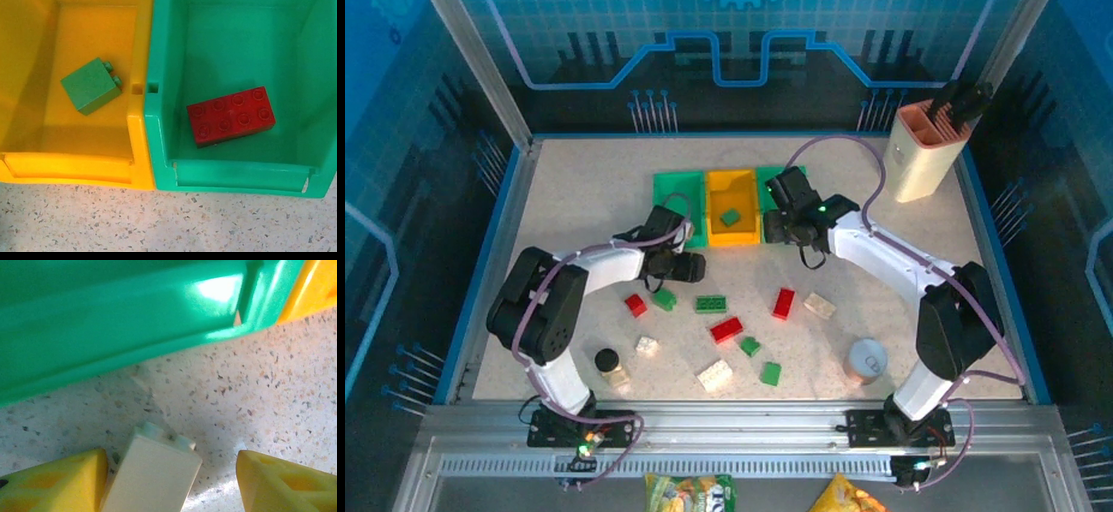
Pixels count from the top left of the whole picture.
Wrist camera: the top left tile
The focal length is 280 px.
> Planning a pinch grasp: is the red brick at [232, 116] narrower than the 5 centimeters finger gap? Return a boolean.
true
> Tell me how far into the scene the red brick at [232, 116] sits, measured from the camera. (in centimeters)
21.8 centimeters
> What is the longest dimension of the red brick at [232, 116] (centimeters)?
6.3 centimeters
